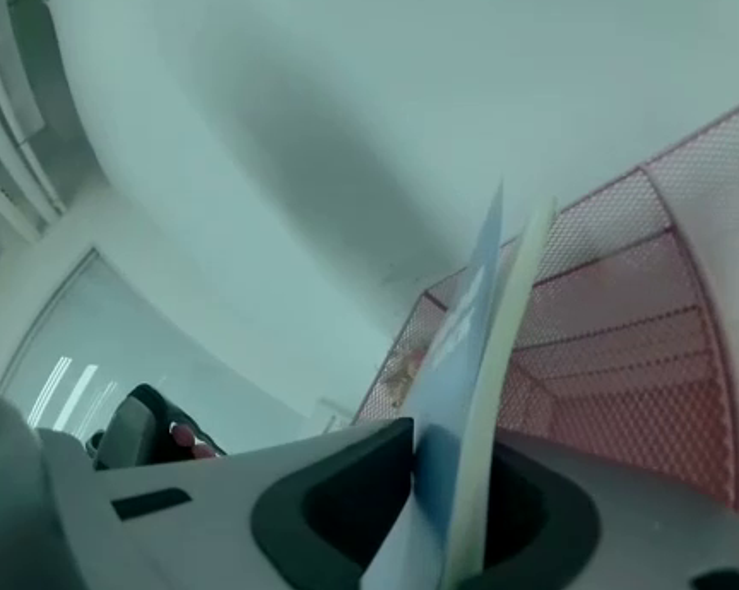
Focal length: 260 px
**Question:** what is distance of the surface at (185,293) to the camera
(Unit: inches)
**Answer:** The surface at (185,293) sits about 49 inches away.

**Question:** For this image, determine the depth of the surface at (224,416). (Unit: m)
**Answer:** About 1.19 metres.

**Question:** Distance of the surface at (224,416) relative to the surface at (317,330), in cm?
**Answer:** Around 88 centimetres.

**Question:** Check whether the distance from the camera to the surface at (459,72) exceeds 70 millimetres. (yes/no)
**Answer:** yes

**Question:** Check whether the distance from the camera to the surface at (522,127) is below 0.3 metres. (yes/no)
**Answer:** yes

